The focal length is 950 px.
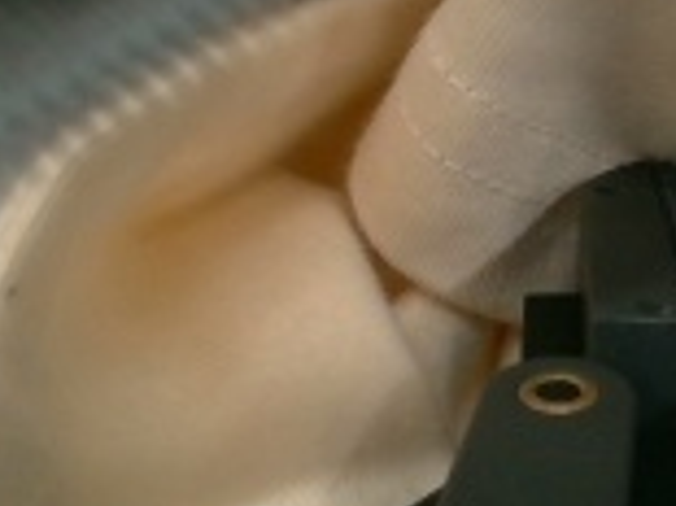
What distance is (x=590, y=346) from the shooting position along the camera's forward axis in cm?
7.8

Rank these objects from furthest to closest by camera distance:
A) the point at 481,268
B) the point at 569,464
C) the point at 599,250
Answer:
the point at 481,268
the point at 599,250
the point at 569,464

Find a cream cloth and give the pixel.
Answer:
[294, 250]

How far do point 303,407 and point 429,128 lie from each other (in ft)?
0.116

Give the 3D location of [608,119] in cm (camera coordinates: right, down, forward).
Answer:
(3.2, -1.6, 10.9)

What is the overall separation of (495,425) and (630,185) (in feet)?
0.152

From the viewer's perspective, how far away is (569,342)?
8.8 centimetres

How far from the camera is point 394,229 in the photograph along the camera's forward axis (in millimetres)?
116

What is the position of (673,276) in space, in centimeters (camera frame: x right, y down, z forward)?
(3.0, 0.2, 8.1)

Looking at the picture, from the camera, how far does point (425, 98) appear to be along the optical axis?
0.111m

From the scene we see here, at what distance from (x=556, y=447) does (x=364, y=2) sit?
0.073 meters

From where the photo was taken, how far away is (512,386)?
0.073m

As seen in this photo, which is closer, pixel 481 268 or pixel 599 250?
pixel 599 250

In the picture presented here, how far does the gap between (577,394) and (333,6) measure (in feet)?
0.218

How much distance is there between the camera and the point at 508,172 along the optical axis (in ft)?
0.359

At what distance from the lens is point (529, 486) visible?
62mm

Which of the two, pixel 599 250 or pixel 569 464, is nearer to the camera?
pixel 569 464

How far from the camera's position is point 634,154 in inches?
4.41
